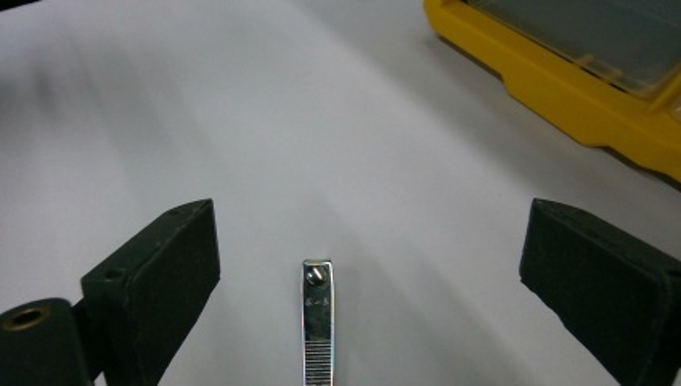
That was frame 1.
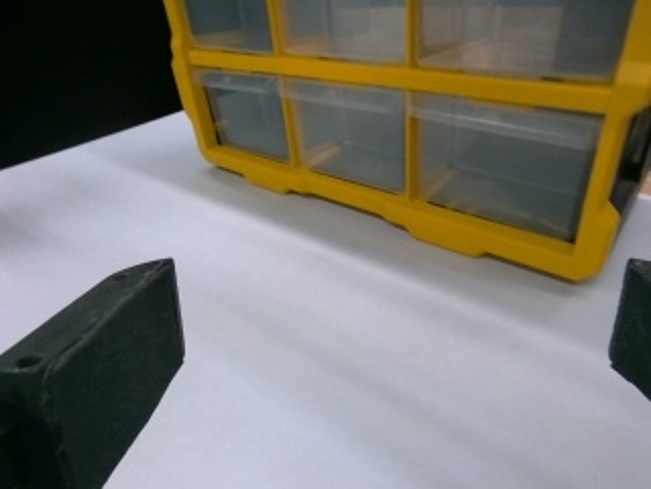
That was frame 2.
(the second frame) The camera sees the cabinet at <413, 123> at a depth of 29.3 cm.
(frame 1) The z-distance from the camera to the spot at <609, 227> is 7.7 cm.
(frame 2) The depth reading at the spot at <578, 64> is 21.5 cm.
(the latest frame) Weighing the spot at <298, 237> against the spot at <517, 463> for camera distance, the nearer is the spot at <517, 463>.
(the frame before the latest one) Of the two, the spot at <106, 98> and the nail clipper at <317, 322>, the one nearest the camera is the nail clipper at <317, 322>.
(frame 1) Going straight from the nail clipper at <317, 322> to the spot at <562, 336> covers 8.8 cm.
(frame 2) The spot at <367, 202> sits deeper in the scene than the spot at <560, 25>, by 13.4 cm.
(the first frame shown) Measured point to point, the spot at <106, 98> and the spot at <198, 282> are 19.1 cm apart.
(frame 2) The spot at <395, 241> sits 32.6 cm from the camera.
